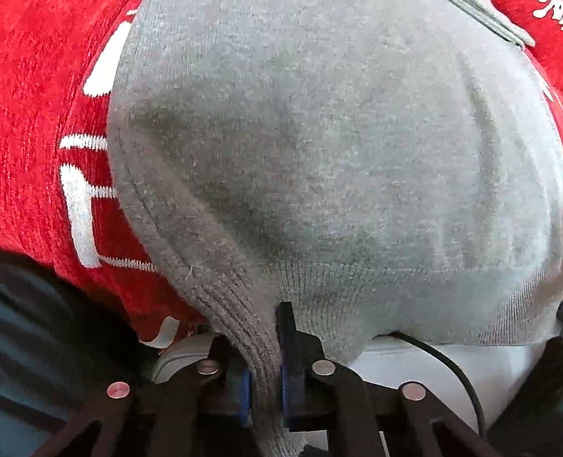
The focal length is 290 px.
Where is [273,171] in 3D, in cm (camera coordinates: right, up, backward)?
(-0.3, 2.4, -12.0)

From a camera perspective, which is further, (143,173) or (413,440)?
(143,173)

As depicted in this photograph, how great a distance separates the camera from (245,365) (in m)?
0.079

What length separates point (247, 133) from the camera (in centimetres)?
11.5

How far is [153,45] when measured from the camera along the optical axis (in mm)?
102

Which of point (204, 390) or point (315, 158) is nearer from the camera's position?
point (204, 390)

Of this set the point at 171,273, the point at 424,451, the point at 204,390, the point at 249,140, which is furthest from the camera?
the point at 249,140

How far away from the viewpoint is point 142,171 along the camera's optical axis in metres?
0.095

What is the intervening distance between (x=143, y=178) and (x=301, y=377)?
0.278 feet

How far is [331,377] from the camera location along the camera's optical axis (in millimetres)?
72

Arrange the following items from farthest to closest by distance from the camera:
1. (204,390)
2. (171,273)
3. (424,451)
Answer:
(171,273)
(204,390)
(424,451)

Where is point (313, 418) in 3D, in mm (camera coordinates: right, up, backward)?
(9, -50, -63)

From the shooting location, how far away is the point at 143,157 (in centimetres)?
9.7

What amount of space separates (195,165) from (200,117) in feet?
0.070

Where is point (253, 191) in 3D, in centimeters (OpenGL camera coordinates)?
(-1.2, 1.6, -12.2)

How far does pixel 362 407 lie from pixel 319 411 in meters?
0.012

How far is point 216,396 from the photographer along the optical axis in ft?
0.219

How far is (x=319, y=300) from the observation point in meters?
0.140

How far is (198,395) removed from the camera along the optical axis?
63 millimetres

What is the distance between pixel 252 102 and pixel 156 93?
0.137 feet

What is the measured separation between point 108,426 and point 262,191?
0.339ft

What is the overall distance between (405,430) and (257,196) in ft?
0.338

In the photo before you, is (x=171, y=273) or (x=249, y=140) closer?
(x=171, y=273)
